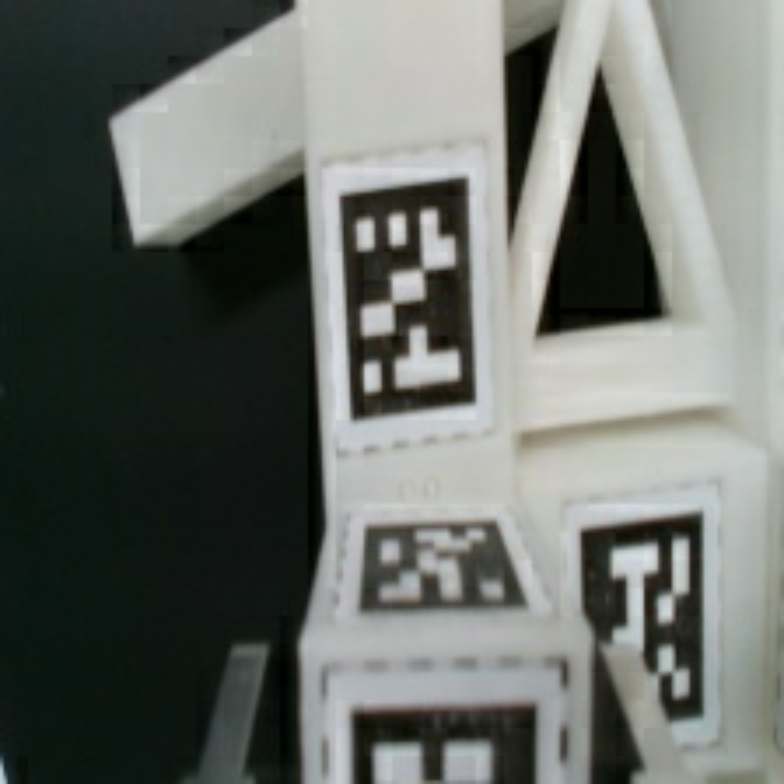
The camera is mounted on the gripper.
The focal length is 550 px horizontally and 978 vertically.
the square tag at (407,236) width, estimated (inches)	1.1
